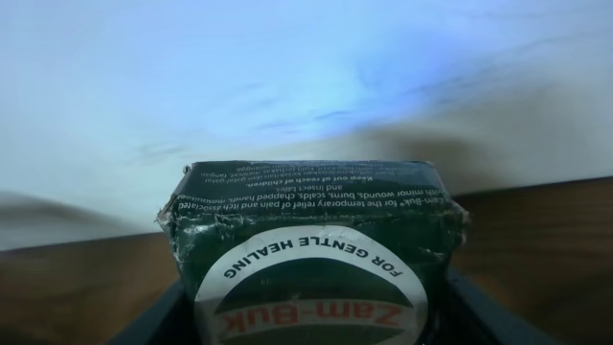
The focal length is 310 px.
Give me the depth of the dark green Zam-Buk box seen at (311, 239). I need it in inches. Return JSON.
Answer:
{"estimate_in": 2.3}
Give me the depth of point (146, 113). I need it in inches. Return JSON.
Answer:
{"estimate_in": 9.0}
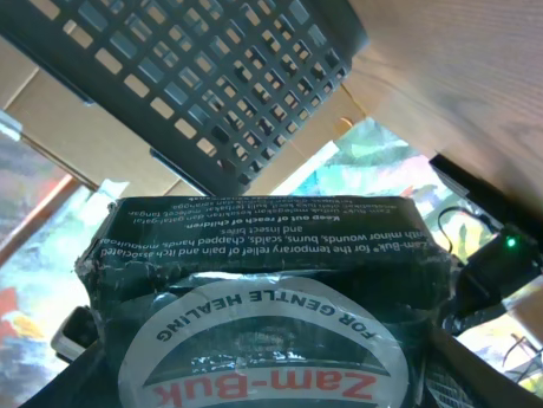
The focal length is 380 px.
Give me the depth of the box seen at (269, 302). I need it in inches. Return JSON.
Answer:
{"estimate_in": 2.3}
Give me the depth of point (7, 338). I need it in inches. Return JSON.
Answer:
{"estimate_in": 40.4}
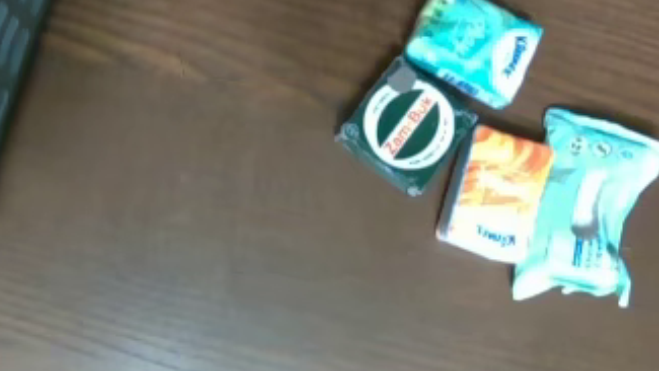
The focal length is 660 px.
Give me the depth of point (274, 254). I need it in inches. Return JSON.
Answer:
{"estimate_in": 16.3}
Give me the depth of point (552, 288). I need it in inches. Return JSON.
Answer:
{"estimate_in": 17.0}
